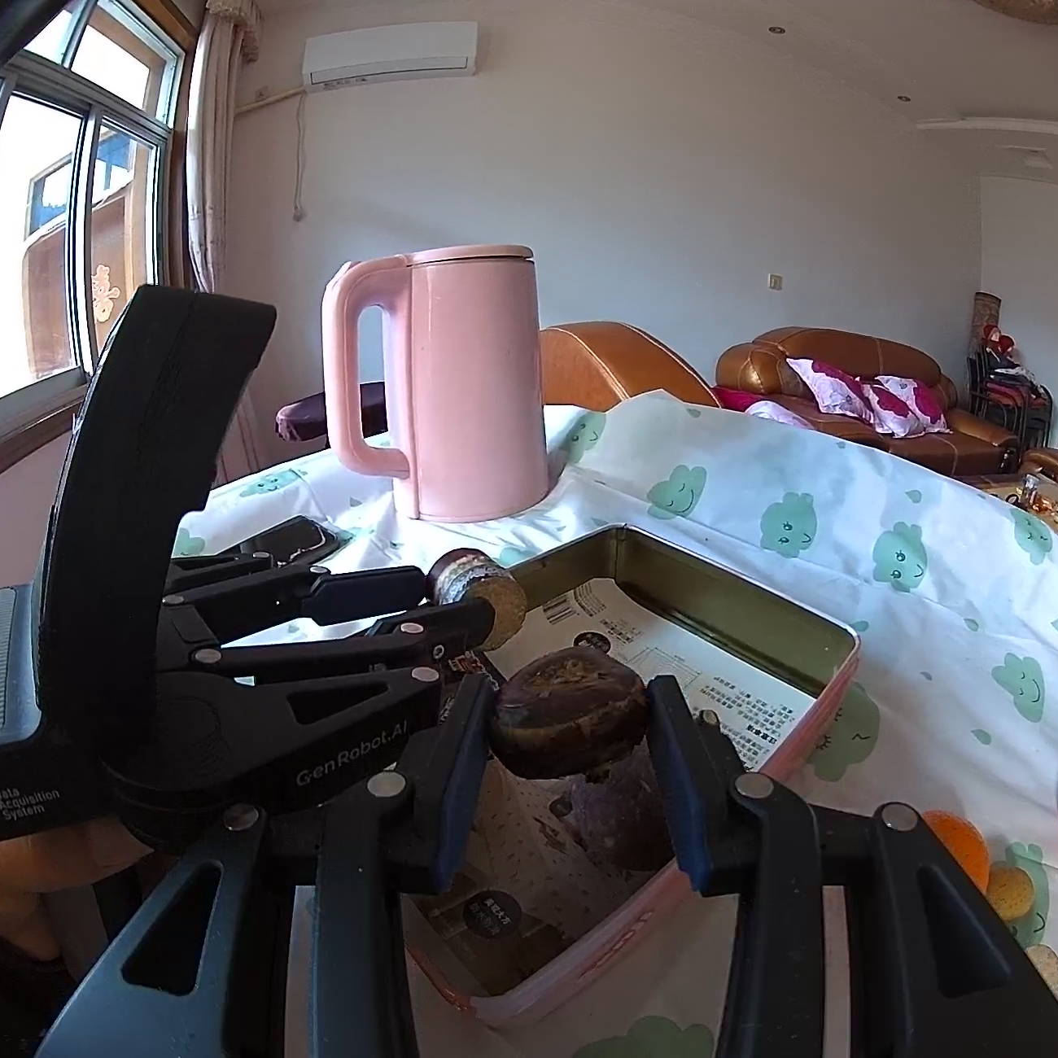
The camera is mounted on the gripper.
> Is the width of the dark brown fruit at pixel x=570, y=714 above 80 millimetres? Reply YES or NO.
NO.
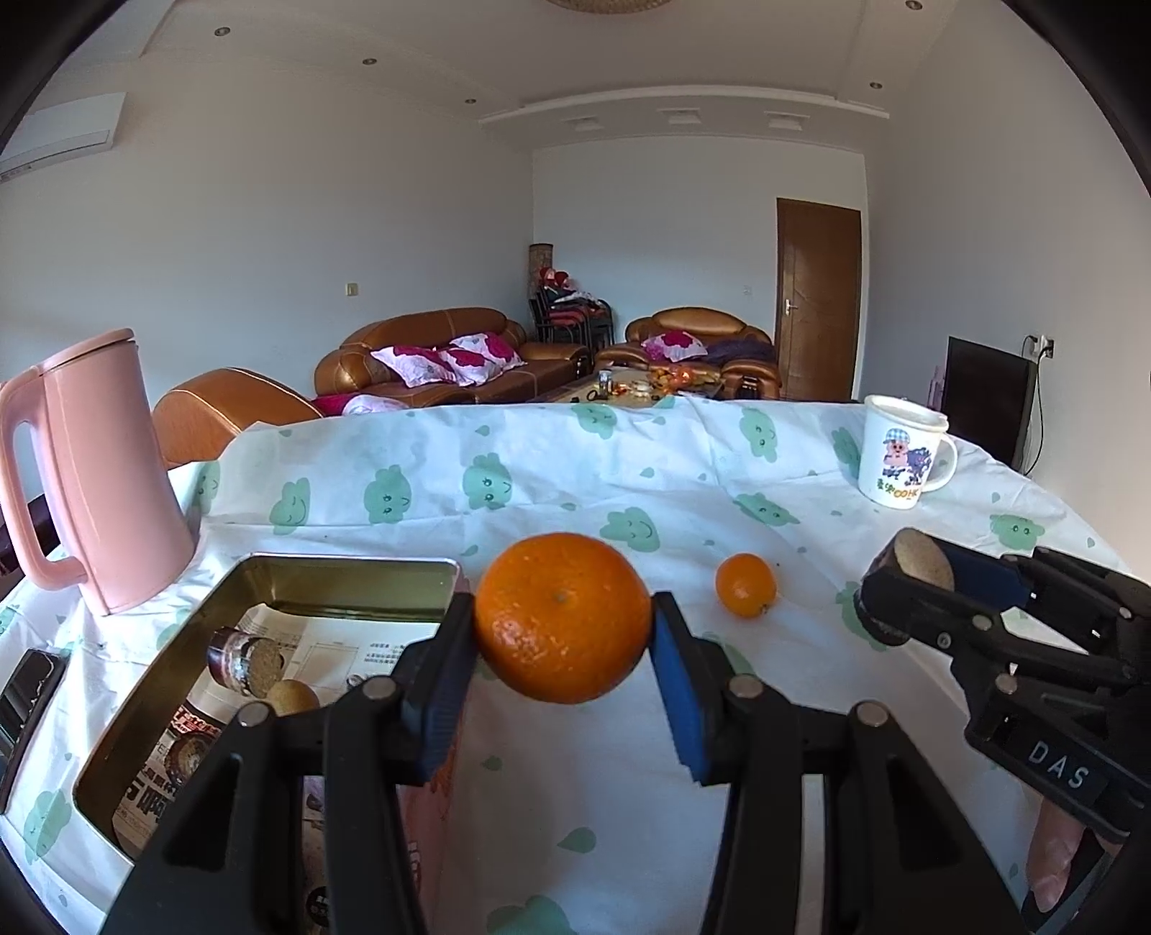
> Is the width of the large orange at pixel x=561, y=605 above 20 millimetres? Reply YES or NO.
YES.
